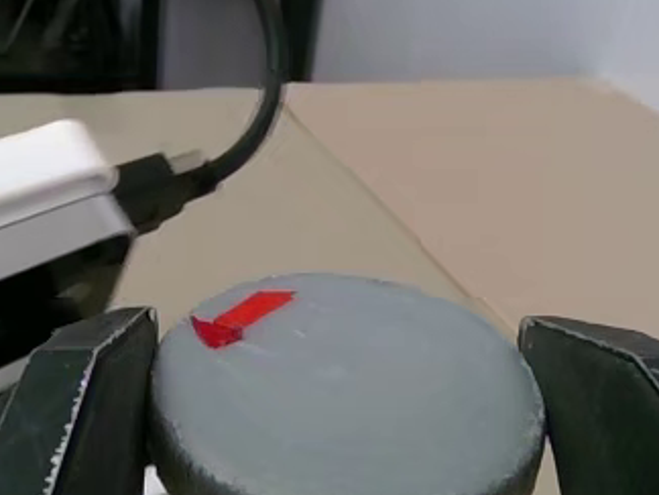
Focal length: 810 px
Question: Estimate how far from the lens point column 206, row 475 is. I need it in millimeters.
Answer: The camera is 82mm from point column 206, row 475.

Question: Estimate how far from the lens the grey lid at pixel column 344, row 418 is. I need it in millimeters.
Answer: The camera is 88mm from the grey lid at pixel column 344, row 418.

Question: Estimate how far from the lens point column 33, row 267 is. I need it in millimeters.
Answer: The camera is 138mm from point column 33, row 267.

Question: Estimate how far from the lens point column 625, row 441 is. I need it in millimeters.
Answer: The camera is 80mm from point column 625, row 441.

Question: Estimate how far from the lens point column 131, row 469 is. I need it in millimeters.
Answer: The camera is 86mm from point column 131, row 469.

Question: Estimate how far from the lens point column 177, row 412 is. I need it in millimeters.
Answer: The camera is 89mm from point column 177, row 412.

